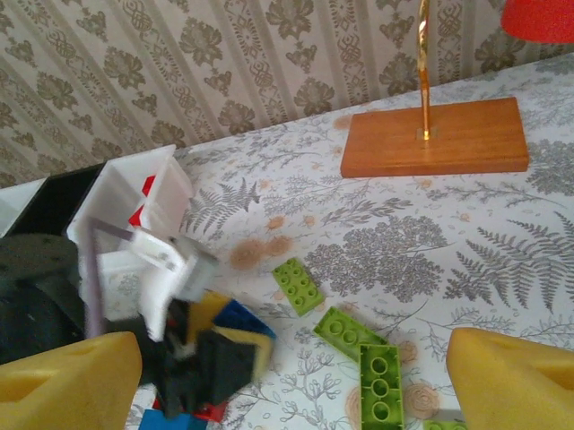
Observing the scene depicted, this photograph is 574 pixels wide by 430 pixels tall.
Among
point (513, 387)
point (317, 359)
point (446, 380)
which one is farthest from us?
point (317, 359)

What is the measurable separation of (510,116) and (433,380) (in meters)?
0.330

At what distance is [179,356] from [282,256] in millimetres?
181

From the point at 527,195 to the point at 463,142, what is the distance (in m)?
0.096

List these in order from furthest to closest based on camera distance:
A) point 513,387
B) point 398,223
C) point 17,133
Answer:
1. point 17,133
2. point 398,223
3. point 513,387

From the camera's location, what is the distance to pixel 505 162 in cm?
38.8

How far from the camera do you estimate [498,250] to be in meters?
0.338

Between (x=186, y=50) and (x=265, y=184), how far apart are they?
0.805 ft

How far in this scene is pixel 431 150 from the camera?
0.429 metres

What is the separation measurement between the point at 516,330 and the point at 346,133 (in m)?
0.344

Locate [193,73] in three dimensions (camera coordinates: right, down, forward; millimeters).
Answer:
(-156, -229, 563)

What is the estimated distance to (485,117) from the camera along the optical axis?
437 mm

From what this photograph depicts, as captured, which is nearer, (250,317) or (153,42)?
(250,317)

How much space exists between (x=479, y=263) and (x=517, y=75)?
33.0 cm

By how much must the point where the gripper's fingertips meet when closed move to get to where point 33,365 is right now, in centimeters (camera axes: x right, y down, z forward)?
(-5.5, -0.4, -2.1)

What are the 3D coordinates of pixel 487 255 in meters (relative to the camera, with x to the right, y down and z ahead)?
(0.192, 0.040, 0.338)

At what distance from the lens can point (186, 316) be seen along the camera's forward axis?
30.7cm

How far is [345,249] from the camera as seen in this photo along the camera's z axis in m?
0.394

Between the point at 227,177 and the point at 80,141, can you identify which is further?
the point at 80,141

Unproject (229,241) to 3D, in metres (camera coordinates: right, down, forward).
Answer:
(-0.079, 0.035, 0.458)

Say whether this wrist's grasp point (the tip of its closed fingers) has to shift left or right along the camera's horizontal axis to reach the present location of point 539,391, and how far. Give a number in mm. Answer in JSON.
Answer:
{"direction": "right", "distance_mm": 43}

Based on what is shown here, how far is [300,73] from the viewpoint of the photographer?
55.4cm

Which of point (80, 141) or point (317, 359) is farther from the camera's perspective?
point (80, 141)

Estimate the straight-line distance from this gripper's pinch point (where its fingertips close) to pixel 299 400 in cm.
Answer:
24.7

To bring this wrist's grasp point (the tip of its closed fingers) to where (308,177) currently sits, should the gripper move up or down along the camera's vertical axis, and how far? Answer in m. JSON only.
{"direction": "up", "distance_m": 0.087}

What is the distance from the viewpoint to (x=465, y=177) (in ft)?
1.338

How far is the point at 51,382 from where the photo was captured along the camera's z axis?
6.6 centimetres
